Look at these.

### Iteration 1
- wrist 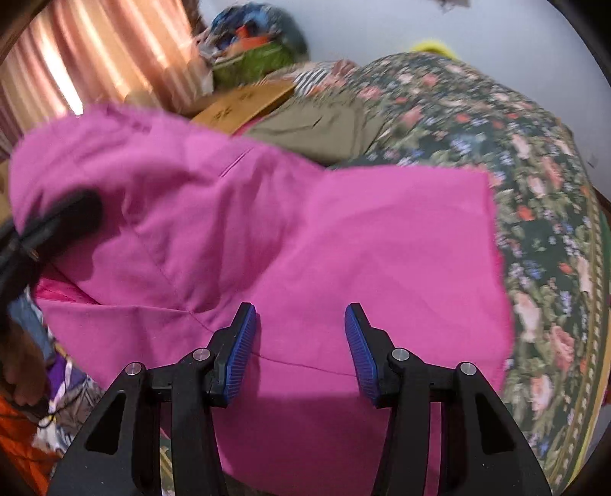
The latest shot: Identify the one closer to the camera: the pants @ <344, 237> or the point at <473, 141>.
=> The closer one is the pants @ <344, 237>.

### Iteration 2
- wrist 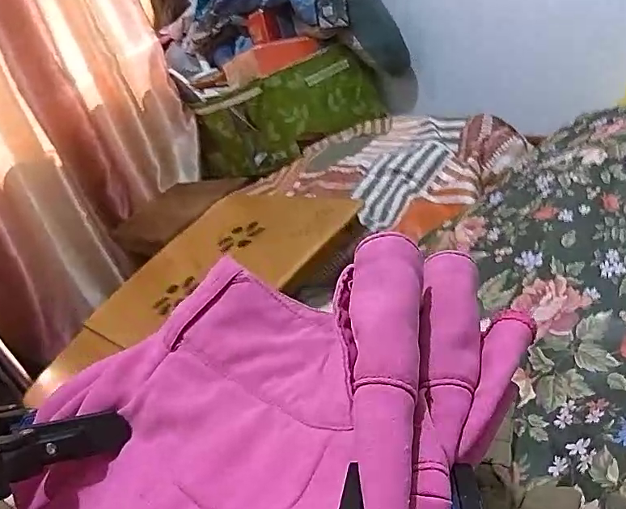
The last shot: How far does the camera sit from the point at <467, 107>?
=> Close to 57.4 in.

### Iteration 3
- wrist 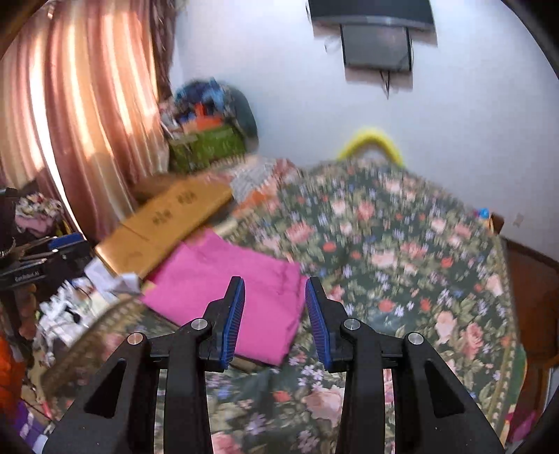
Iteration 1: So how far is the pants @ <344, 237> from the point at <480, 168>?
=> Estimated: 9.5 in.
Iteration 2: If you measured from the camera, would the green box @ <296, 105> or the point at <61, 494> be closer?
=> The point at <61, 494>.
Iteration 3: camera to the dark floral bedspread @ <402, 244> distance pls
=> Somewhere near 15.3 in.
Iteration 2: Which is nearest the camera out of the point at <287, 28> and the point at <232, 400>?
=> The point at <232, 400> sits closer.
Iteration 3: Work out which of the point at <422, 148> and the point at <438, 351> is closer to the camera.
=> the point at <438, 351>
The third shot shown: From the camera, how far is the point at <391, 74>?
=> Looks like 33.5 in.
